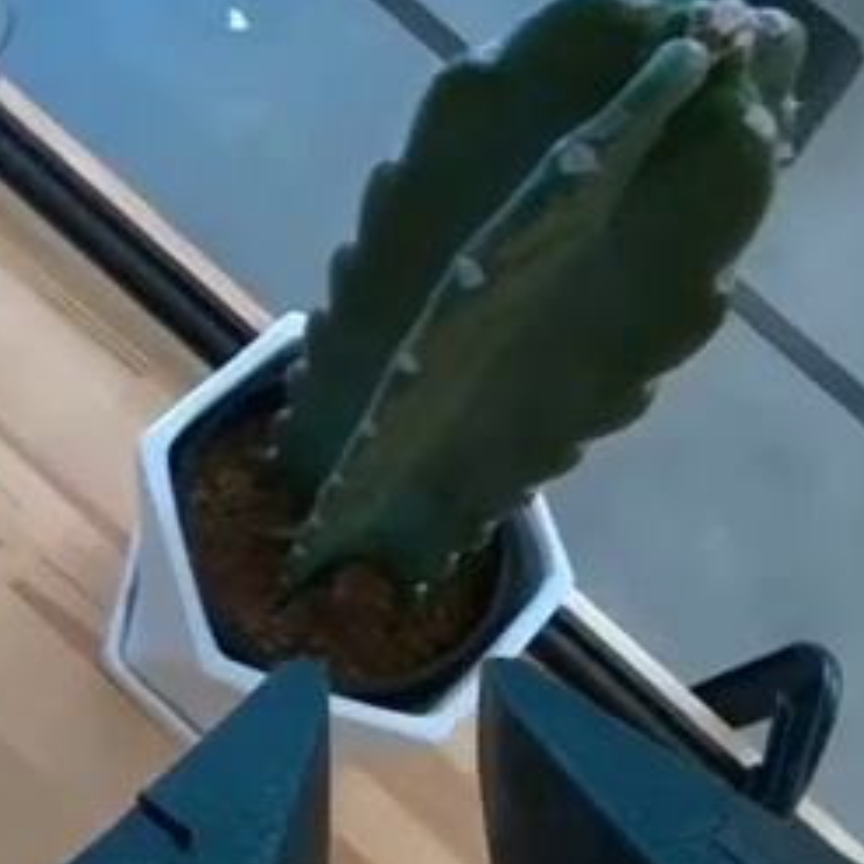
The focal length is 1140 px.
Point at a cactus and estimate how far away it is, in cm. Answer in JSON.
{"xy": [561, 211], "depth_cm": 17.8}
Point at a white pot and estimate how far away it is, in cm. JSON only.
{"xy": [190, 680], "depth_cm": 35.2}
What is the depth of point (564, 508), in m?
1.626
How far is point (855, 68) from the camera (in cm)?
227.8
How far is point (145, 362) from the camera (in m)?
0.516
